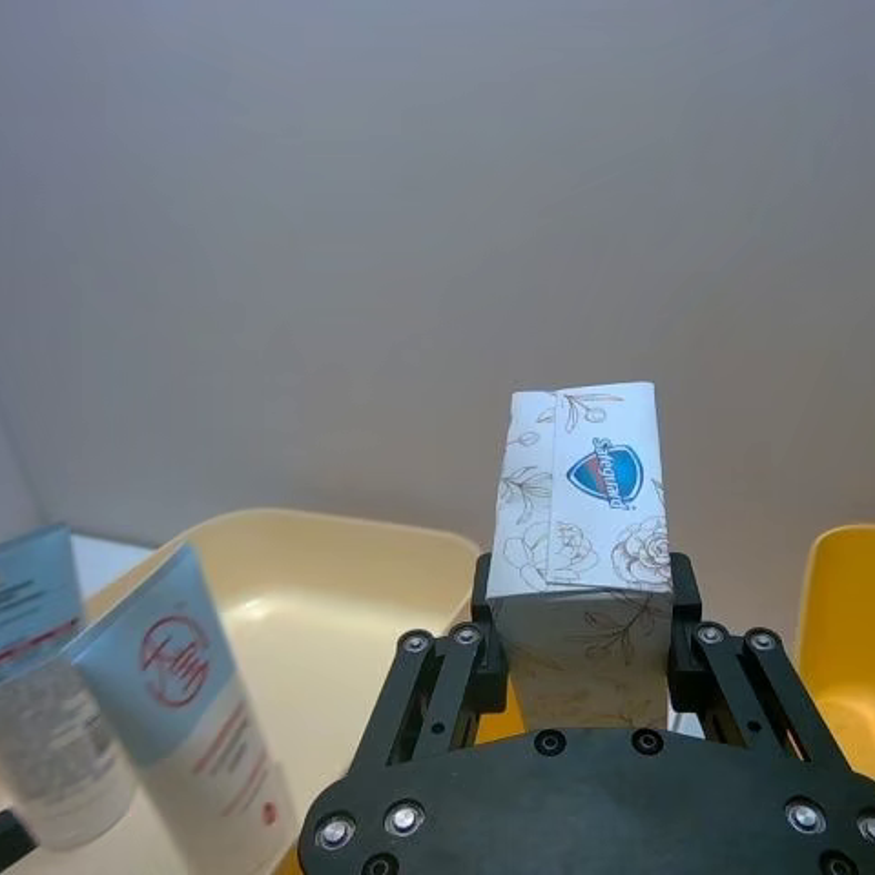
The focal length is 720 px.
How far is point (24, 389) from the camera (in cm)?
65.1
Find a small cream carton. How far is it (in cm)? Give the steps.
Location: (580, 569)
Edge pixels: (493, 555), (668, 555)
Apparent size = 668 - 493 = 175 px
Real size: about 3.5 cm
Distance = focal length * real size / apparent size = 720 * 3.5 / 175 = 14.4 cm
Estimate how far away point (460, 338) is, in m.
0.461
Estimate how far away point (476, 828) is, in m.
0.105
